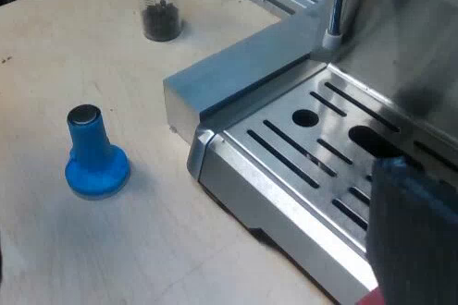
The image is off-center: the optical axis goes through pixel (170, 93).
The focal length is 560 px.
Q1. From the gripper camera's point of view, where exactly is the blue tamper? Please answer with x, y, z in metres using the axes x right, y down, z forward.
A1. (-0.056, 0.060, 0.437)

